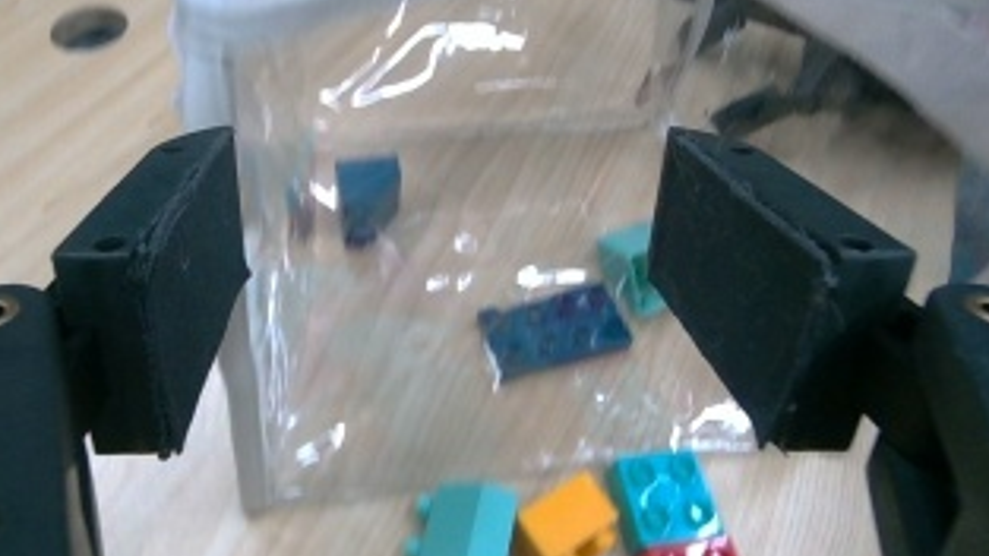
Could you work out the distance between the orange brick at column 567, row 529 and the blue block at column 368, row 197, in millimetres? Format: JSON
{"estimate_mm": 164}
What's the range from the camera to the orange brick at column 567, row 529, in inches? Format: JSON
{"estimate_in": 9.3}
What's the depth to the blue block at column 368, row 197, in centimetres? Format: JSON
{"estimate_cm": 32.7}
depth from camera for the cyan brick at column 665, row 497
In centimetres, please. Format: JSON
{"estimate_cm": 25.4}
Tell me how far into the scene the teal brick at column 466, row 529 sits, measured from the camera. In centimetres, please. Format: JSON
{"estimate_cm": 23.6}
